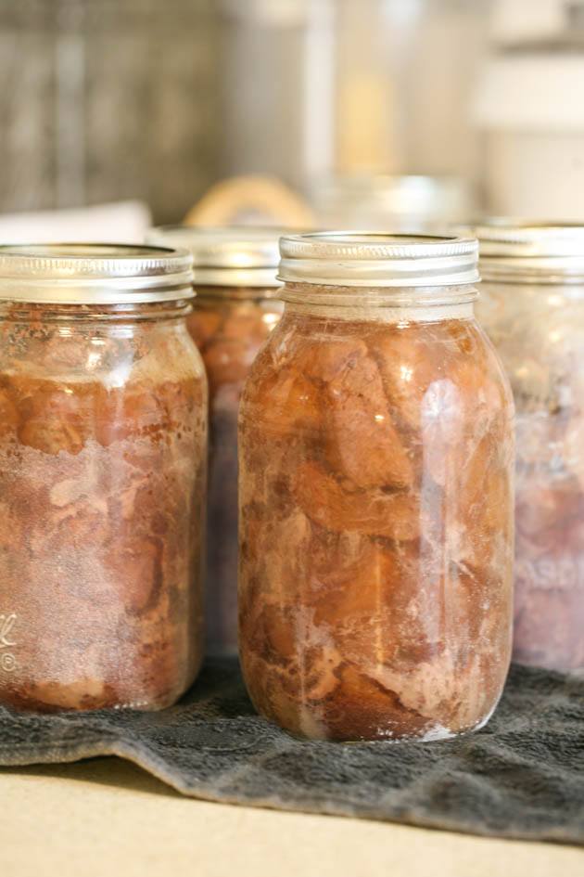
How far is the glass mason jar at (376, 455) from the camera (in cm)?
70.4
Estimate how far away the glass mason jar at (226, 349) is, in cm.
79.8
